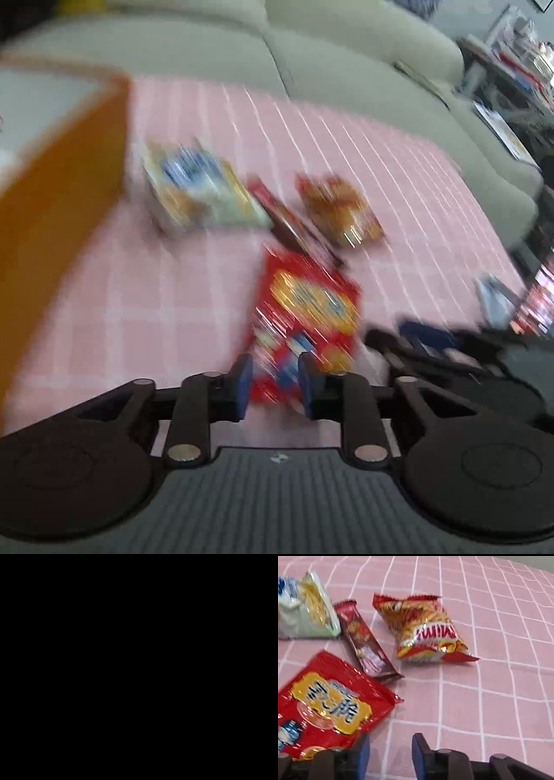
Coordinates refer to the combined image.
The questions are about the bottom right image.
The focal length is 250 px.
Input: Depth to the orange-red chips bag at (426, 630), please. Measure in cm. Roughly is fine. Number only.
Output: 22
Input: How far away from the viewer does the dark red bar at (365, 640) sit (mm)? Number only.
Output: 236
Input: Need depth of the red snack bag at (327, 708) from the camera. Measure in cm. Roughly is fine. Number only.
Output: 18
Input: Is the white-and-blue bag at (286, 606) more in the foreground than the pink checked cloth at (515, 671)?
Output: Yes.
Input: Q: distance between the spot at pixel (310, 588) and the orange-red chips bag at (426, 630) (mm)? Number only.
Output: 128
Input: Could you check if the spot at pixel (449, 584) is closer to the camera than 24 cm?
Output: No.
